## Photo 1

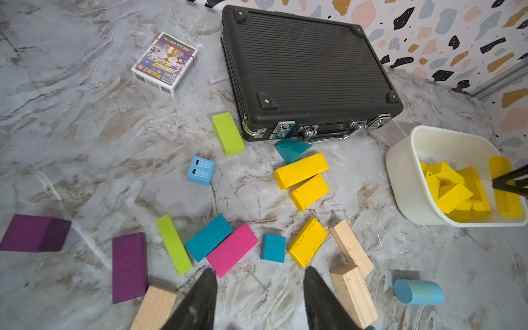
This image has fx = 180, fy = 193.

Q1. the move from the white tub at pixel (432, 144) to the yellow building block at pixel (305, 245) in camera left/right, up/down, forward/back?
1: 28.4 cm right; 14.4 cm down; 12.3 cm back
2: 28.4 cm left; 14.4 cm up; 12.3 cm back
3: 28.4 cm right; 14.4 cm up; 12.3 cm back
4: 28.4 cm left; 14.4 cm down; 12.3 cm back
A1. 4

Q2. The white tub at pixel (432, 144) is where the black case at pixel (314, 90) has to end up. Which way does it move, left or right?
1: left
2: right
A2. 2

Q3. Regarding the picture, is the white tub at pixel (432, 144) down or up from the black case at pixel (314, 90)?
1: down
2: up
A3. 1

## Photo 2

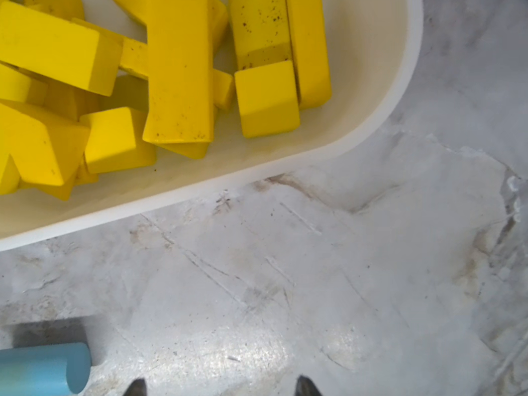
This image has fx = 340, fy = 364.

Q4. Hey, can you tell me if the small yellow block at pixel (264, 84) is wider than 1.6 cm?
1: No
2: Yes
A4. 2

